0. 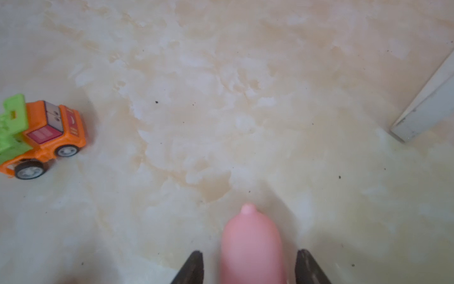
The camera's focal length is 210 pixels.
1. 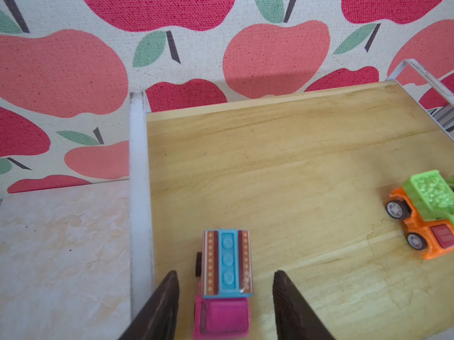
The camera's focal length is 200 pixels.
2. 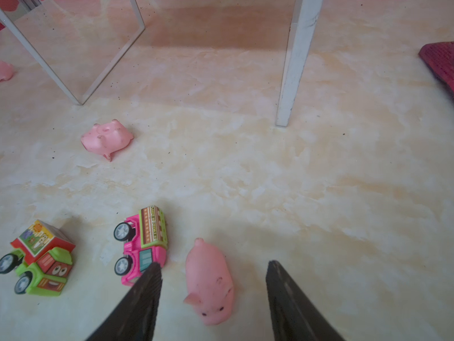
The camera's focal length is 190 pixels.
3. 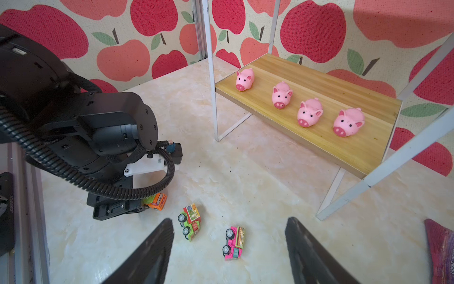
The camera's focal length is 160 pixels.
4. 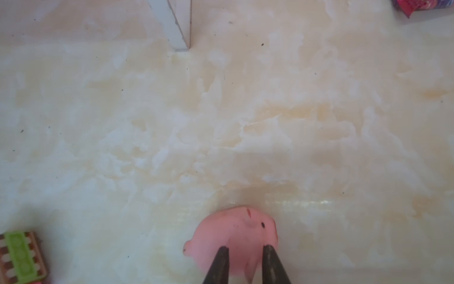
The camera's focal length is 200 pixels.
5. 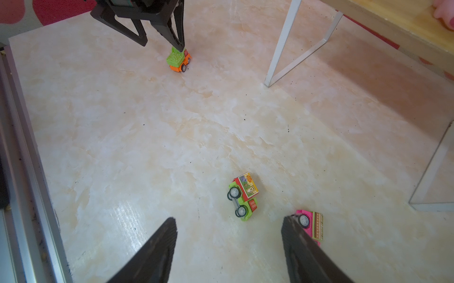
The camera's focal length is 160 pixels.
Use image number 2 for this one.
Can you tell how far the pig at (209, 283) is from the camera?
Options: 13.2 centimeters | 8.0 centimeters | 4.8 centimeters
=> 13.2 centimeters
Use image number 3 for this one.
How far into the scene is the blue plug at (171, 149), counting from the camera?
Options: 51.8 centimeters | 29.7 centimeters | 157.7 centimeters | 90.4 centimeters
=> 29.7 centimeters
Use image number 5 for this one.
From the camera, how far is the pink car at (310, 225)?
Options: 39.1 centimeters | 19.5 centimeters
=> 19.5 centimeters
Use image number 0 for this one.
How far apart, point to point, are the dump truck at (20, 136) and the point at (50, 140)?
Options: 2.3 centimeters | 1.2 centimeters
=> 1.2 centimeters
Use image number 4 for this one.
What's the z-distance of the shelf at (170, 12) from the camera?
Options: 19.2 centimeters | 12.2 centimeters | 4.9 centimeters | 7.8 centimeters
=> 12.2 centimeters
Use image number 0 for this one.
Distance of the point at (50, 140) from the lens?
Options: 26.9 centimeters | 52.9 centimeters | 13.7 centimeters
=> 13.7 centimeters
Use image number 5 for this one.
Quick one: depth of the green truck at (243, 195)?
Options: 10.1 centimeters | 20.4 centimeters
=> 20.4 centimeters
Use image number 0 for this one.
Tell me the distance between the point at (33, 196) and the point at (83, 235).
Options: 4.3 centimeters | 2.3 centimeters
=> 4.3 centimeters
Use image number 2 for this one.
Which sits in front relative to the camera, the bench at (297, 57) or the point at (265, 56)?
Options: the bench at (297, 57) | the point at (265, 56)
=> the bench at (297, 57)
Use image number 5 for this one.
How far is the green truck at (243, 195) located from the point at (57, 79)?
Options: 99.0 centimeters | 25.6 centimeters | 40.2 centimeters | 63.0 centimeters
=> 40.2 centimeters
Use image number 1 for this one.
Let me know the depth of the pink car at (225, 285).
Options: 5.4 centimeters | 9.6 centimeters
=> 9.6 centimeters
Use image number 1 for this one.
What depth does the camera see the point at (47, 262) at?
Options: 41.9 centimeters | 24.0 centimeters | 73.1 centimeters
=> 41.9 centimeters
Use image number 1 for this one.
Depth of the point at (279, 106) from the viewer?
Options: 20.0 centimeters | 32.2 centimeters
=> 20.0 centimeters
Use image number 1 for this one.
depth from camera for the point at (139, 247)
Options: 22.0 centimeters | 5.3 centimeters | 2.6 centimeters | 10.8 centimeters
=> 10.8 centimeters
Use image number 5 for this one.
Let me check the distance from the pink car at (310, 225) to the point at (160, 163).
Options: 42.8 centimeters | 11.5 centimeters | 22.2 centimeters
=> 22.2 centimeters
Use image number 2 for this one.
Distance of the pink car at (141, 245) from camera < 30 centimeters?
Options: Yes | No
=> Yes
